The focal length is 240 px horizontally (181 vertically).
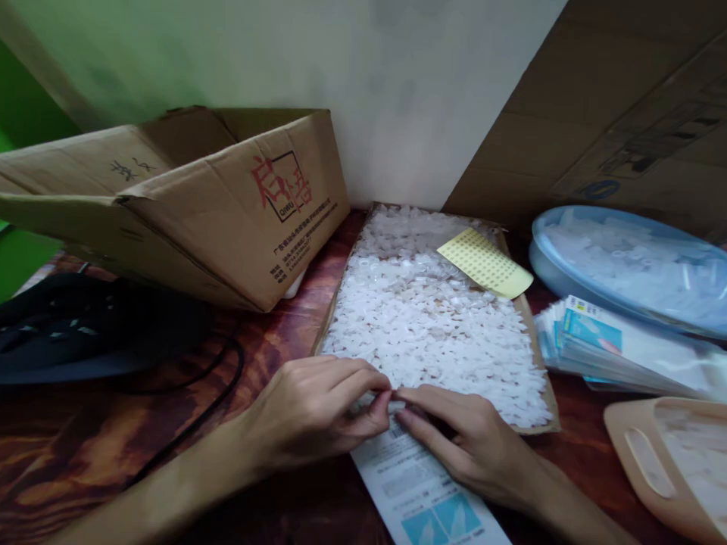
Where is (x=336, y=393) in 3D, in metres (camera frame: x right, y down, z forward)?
(-0.019, 0.115, 0.170)

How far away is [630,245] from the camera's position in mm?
412

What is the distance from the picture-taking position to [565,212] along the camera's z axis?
0.44 metres

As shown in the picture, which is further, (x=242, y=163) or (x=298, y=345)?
(x=298, y=345)

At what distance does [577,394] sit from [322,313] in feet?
1.16

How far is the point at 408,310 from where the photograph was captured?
34.3 cm

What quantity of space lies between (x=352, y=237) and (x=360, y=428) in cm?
38.2

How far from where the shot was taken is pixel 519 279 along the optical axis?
1.251ft

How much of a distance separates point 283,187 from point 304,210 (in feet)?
0.17

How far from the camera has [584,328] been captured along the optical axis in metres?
0.28

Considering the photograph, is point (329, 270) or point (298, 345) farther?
point (329, 270)

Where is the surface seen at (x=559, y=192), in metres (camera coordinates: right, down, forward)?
(0.388, -0.211, 0.453)

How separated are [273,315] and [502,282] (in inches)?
14.04

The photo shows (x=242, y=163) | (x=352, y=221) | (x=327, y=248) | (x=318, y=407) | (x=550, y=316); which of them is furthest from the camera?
(x=352, y=221)

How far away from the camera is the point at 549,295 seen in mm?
413

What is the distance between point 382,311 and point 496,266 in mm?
217

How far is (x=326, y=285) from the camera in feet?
1.24

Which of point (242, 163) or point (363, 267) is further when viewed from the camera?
point (363, 267)

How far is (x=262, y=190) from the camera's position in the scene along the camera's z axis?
0.23 metres

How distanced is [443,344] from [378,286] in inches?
5.36

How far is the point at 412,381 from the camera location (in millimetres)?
271

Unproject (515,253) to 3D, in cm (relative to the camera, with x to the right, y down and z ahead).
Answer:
(36.4, -5.9, 55.4)

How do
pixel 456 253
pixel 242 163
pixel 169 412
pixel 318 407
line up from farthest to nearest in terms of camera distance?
pixel 456 253
pixel 169 412
pixel 242 163
pixel 318 407
